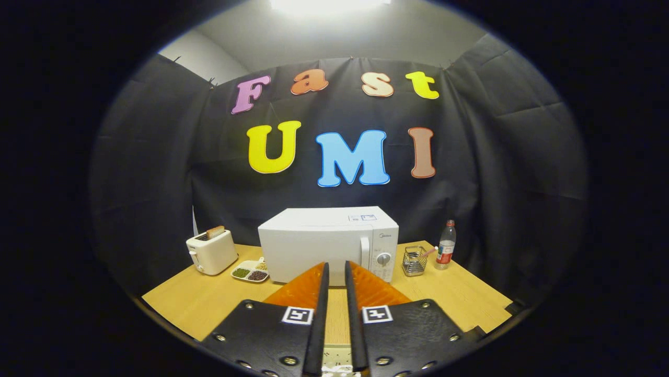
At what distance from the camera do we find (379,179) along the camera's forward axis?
813 millimetres

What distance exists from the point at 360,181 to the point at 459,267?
2.070 feet

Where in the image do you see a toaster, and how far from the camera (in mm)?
(213, 250), 479 mm

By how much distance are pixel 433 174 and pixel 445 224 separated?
31.5cm

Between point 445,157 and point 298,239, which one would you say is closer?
point 298,239

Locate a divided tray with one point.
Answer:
(250, 271)

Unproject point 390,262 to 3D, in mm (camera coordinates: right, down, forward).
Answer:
(152, 227, 452)

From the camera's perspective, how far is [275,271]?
47.8cm

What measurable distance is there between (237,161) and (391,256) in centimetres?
90.6

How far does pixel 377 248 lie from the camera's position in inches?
17.53

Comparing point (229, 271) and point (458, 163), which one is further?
point (458, 163)

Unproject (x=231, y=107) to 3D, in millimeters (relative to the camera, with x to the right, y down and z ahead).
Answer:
(-693, -653, 805)

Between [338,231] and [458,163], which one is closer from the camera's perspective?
[338,231]

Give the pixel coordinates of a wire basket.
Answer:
(414,260)

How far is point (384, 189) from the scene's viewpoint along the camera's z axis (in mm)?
820

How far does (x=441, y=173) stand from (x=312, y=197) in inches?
27.37

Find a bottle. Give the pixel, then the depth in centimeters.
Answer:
[446, 244], 49.1 centimeters

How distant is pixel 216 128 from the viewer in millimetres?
801

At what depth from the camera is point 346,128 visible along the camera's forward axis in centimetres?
80.3

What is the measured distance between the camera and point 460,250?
0.755 metres

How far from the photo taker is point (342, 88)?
77.6 centimetres
